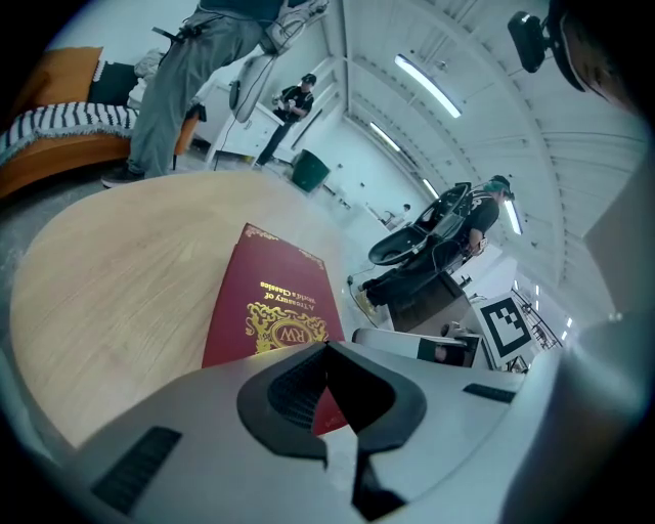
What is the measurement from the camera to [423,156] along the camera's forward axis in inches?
137.27

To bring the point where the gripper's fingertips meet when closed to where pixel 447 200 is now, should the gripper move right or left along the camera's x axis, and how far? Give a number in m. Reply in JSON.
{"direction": "right", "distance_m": 0.885}

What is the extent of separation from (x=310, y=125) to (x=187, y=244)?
16.410 feet

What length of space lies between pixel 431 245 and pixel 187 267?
4.006 ft

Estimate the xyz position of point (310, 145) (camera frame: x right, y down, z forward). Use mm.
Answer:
(-493, -3714, 4231)

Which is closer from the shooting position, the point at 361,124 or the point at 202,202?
the point at 202,202

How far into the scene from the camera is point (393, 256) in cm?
113.8

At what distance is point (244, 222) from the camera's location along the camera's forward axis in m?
0.316

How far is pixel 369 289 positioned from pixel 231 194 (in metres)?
1.352

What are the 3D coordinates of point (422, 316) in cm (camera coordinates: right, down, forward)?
(79.2, 45.0, 112.0)

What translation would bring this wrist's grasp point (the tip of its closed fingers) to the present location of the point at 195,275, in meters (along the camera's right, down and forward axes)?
(-0.186, -0.035, 0.065)

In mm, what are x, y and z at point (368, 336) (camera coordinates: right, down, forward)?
(42, 72, 140)

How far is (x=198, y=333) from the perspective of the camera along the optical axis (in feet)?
0.446

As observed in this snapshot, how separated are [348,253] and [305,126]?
11.892 feet

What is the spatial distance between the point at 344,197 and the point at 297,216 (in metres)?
4.725

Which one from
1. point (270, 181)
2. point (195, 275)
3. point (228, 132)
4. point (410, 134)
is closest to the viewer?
point (195, 275)

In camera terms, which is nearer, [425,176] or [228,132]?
[228,132]

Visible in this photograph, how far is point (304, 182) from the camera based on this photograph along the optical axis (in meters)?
2.912

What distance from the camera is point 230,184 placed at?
38.0 centimetres

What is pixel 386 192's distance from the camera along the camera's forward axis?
446.5cm

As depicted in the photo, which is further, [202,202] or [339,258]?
[339,258]

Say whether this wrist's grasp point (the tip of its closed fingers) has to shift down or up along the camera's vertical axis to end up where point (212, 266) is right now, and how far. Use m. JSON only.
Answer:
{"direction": "up", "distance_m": 0.047}

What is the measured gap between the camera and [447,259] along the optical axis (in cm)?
93.1

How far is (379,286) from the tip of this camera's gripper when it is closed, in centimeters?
135.7

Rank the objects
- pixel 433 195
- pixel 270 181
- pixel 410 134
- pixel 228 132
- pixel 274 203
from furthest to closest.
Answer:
pixel 433 195 → pixel 410 134 → pixel 228 132 → pixel 270 181 → pixel 274 203

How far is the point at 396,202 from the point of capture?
4490mm

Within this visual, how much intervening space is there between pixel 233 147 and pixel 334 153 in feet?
12.652
